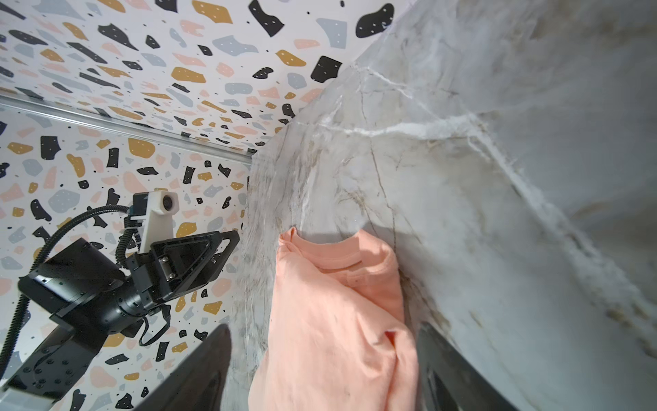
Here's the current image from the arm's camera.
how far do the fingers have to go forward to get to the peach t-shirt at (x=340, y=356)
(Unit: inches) Around 1.4 inches.
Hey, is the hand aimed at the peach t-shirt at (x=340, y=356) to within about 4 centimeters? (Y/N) N.
